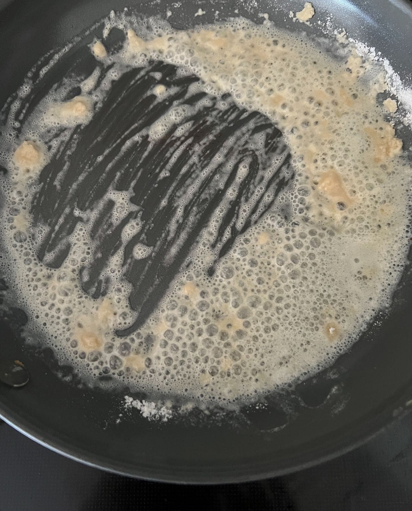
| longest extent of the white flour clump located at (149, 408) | 2.7 cm |
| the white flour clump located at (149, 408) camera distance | 32.8 cm |
